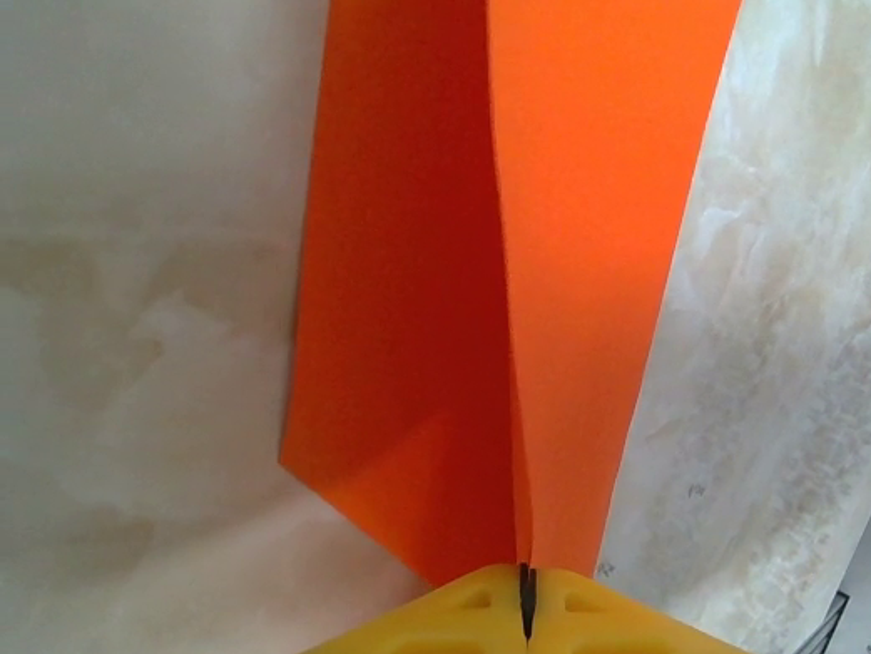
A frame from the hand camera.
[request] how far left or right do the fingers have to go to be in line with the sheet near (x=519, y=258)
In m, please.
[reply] 0.002 to the left
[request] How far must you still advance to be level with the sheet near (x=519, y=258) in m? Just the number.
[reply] 0.036
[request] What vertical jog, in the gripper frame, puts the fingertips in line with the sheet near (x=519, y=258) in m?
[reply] 0.040 up
